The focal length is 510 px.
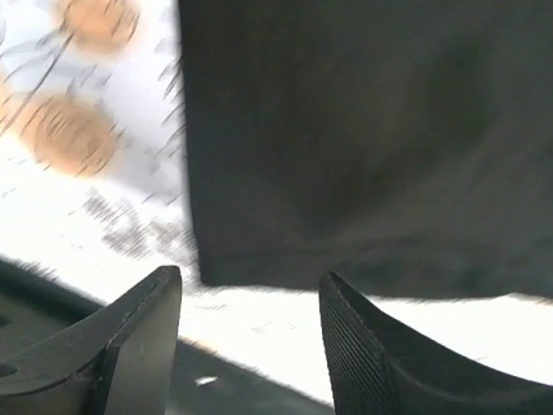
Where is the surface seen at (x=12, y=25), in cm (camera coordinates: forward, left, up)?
(13.7, 7.3, 5.0)

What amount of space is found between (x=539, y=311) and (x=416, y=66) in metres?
0.116

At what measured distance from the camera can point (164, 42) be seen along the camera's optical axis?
0.458ft

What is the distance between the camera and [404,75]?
144 mm

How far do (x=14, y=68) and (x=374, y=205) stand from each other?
0.117 m

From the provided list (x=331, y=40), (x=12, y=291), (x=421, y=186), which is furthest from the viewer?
(x=12, y=291)

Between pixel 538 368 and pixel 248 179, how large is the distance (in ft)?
0.504

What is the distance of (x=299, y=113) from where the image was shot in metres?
0.151

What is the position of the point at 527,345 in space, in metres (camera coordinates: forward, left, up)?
(0.211, -0.103, -0.057)

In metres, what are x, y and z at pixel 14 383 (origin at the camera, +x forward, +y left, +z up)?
(0.065, 0.035, -0.023)

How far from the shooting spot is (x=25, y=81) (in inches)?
5.73

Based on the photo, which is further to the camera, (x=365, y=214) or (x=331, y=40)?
(x=365, y=214)

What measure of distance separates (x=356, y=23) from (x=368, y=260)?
8.2cm

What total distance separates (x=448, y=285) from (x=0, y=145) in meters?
0.163

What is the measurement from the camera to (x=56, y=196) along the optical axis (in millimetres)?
168

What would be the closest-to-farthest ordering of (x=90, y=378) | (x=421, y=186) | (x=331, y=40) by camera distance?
(x=90, y=378), (x=331, y=40), (x=421, y=186)

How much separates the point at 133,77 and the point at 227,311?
3.87 inches

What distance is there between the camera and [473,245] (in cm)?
18.0

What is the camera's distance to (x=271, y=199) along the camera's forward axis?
0.167 metres

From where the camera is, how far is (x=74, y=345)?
0.086 metres

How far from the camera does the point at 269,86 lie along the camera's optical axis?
0.146m

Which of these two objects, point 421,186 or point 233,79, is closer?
point 233,79
